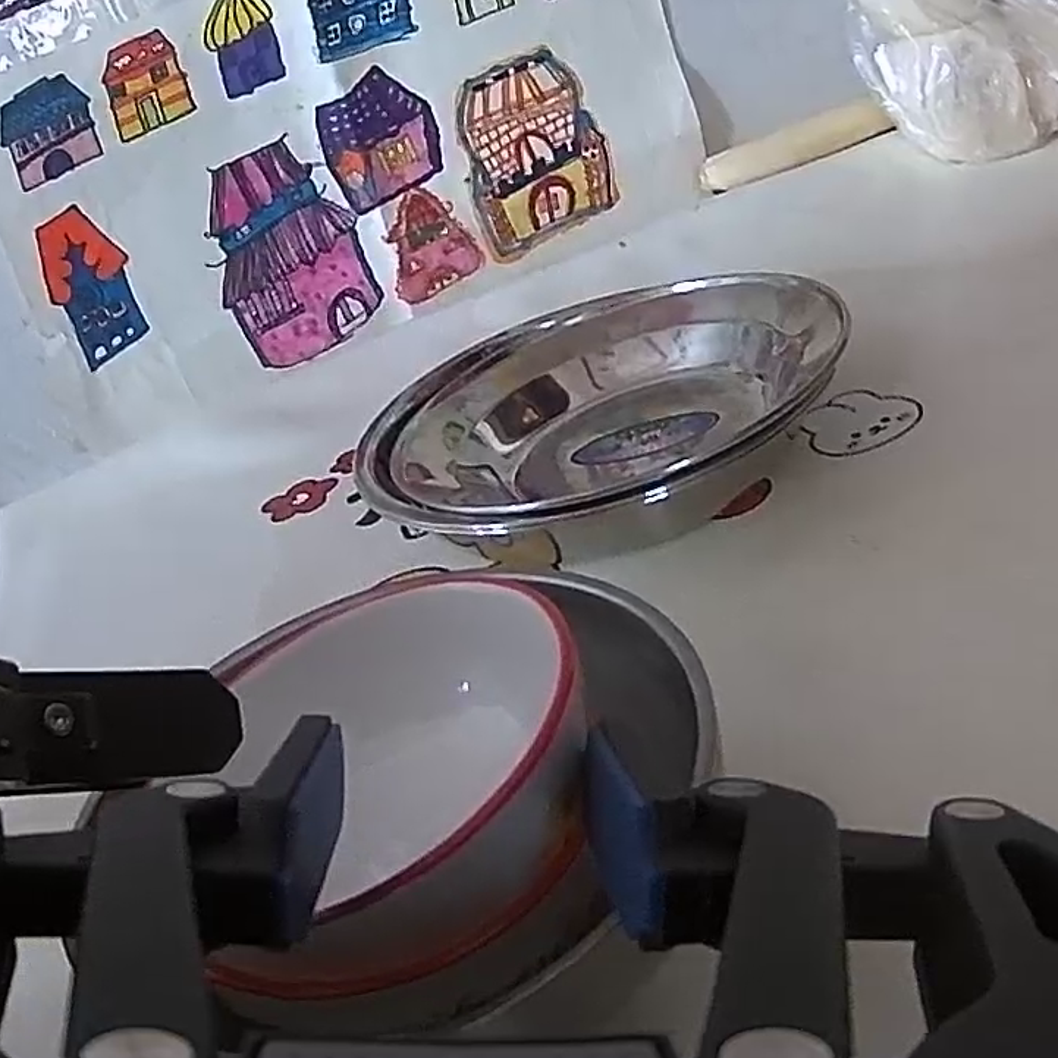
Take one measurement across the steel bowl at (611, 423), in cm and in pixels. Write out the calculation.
Actual span ≈ 15.1 cm
Edge pixels: (364, 498), (840, 358)
Apparent span = √((840 − 364)² + (498 − 358)²) = 496 px
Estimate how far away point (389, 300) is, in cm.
57.1
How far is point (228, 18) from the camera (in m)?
0.498
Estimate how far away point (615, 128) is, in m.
0.575
